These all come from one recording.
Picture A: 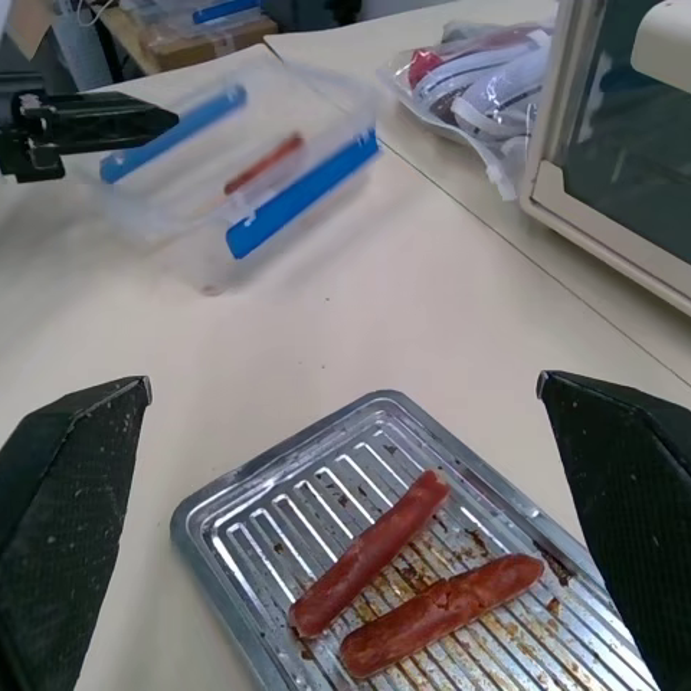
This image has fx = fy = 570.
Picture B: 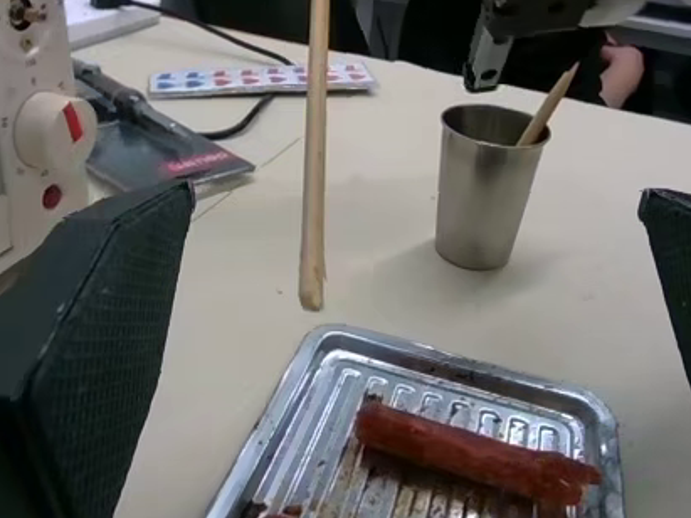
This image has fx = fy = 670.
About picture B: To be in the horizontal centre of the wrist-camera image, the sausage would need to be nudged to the left.
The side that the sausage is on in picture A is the right.
